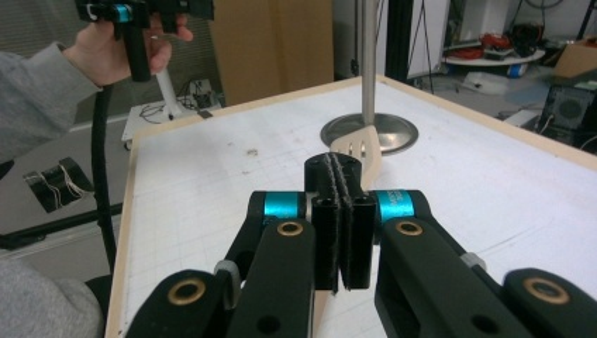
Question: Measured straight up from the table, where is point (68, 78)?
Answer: 15.0 centimeters

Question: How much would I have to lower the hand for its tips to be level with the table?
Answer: 15.2 centimeters

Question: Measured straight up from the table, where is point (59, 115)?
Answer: 11.1 centimeters

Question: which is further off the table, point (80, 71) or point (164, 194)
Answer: point (80, 71)

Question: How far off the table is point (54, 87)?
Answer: 14.3 centimeters

